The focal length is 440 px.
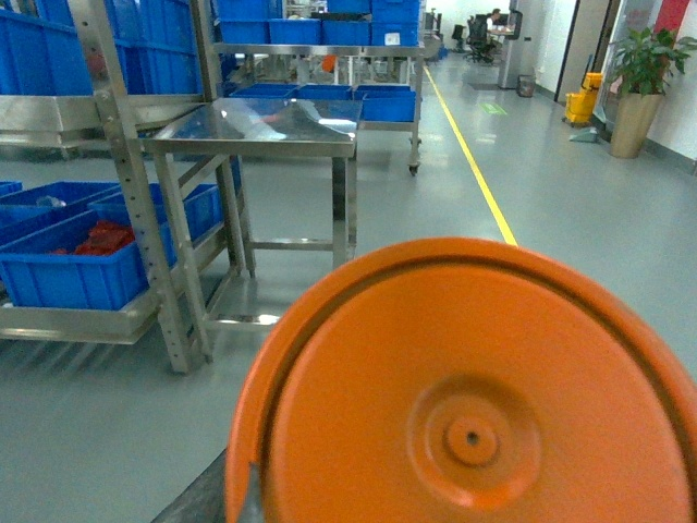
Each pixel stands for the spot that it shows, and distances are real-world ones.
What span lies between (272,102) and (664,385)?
5.502 ft

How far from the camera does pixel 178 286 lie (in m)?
1.485

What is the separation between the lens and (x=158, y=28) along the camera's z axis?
4.432 ft

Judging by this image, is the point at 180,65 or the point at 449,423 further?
the point at 180,65

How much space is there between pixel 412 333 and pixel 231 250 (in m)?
1.939

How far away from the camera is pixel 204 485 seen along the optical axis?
0.088 m

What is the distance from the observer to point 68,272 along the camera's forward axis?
46.14 inches

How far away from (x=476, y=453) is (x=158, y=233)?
1283mm

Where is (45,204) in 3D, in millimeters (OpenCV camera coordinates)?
(-1317, -285, 1847)

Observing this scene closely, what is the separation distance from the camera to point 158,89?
1381mm

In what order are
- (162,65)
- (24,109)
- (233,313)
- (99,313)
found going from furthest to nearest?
(233,313) > (162,65) > (99,313) > (24,109)

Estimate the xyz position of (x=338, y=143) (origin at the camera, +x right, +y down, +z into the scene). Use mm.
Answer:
(-45, -324, 1105)

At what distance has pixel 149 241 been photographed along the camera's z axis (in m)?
1.208

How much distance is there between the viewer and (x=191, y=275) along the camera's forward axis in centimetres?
135.4

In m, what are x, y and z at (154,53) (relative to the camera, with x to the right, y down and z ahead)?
(-0.620, -0.669, 1.338)

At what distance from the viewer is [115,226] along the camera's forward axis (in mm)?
1554

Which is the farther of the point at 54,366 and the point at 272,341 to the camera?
the point at 54,366

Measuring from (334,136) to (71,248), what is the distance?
3.178ft

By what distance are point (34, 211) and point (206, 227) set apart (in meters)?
0.603

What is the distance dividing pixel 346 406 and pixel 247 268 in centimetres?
197.8

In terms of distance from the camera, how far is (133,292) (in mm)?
1261

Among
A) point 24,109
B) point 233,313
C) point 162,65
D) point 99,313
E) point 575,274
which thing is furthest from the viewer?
point 233,313

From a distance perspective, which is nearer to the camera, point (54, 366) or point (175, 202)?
point (175, 202)
